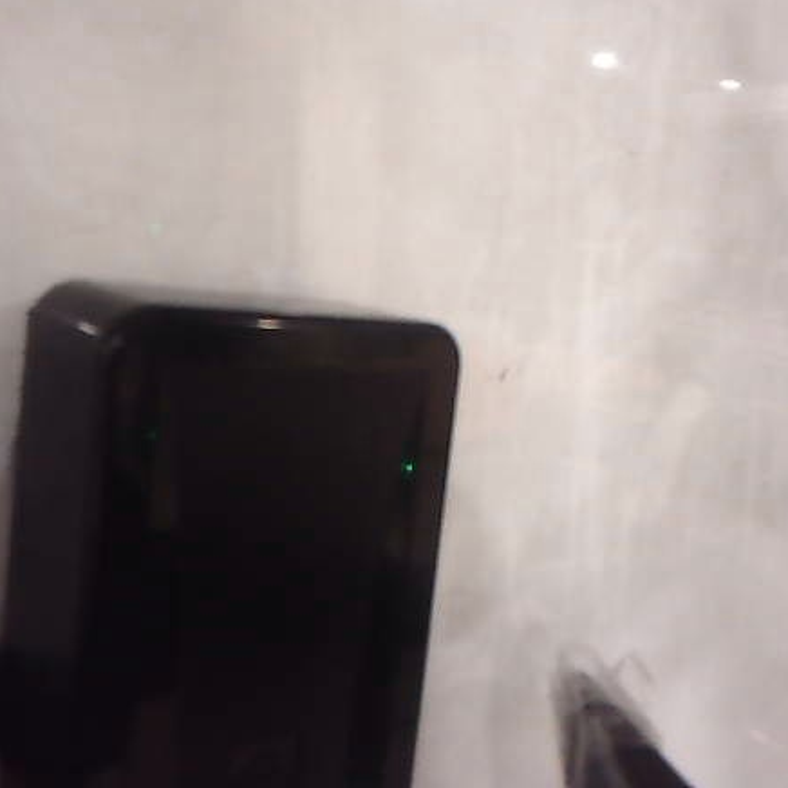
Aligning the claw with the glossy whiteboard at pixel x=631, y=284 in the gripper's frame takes 6.5 cm right and 0.9 cm up.
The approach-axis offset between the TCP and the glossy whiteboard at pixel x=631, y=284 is 9.3 cm.
